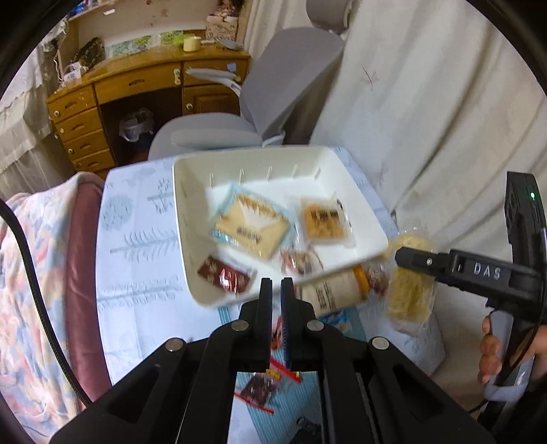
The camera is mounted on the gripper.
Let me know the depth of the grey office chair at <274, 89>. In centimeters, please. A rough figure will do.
56 cm.
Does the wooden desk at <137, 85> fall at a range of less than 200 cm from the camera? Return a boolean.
True
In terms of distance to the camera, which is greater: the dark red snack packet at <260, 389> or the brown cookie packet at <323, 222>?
The brown cookie packet.
